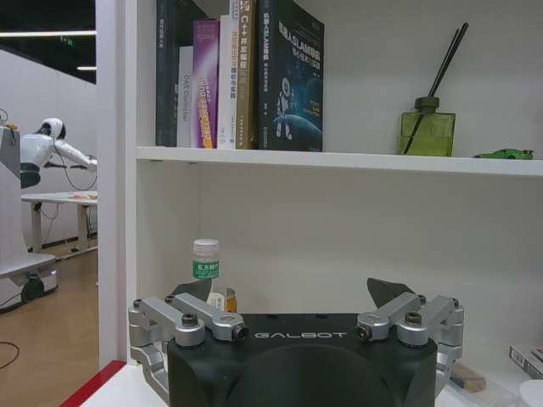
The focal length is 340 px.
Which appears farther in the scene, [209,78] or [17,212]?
[17,212]

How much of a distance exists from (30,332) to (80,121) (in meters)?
3.332

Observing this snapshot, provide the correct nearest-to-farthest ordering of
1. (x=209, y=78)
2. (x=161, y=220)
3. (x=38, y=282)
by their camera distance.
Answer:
(x=209, y=78) → (x=161, y=220) → (x=38, y=282)

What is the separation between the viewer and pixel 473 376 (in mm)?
510

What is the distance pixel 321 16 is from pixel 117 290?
2.458 ft

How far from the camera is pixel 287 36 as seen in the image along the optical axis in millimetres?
528

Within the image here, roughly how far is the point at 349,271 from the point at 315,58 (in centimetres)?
41.9

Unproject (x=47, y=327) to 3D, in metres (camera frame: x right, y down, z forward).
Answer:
(-1.459, 0.776, 2.144)

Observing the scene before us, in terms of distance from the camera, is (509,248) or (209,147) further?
(509,248)

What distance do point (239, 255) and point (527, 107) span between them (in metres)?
0.612

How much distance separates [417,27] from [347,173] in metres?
0.301

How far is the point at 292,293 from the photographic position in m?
0.709

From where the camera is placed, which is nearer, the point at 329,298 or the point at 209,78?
the point at 209,78

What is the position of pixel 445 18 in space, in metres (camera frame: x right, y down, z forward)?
(0.312, -0.344, 0.598)

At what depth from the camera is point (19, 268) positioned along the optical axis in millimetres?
2399

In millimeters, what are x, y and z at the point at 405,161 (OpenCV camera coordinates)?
(155, -55, 390)

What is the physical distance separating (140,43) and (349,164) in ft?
1.154

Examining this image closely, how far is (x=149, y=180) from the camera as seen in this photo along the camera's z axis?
527mm

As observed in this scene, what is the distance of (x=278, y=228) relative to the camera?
70.2 cm

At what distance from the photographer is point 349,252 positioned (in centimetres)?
67.8

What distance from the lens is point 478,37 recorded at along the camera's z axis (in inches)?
23.34

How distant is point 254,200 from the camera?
70.5cm

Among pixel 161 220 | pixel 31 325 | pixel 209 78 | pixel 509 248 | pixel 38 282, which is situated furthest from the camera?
pixel 38 282
